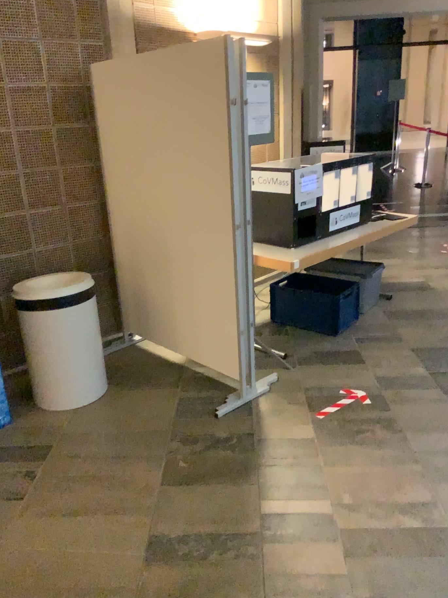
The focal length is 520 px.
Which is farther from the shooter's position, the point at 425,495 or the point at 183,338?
the point at 183,338

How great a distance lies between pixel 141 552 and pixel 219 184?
5.72 ft

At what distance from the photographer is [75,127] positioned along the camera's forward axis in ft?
11.2

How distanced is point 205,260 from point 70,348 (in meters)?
0.92

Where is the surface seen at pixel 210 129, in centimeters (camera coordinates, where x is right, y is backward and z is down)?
(-7, -265, -86)

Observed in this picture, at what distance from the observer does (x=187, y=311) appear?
3212 millimetres

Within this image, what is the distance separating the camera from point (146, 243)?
3.32 metres

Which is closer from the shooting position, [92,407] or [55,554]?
[55,554]

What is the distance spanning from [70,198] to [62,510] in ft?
6.67

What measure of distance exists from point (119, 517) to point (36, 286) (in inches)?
55.2

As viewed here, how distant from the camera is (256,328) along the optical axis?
3906mm

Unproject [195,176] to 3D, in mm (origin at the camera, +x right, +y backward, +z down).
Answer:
(-156, -2818, -666)

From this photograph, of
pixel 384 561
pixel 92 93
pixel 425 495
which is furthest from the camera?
pixel 92 93

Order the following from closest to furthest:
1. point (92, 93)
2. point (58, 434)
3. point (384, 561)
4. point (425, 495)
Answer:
point (384, 561)
point (425, 495)
point (58, 434)
point (92, 93)

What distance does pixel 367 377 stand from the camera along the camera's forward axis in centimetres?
325

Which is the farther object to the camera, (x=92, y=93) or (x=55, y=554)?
(x=92, y=93)

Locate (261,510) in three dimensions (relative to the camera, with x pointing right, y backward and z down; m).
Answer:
(0.16, -2.21, 0.89)

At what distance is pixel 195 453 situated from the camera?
2.60 metres

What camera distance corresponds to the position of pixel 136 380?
3.38m

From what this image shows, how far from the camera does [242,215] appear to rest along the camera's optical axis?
2.70 m

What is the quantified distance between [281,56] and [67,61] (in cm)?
228

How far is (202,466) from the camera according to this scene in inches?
98.8

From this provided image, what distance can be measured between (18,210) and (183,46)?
1462mm
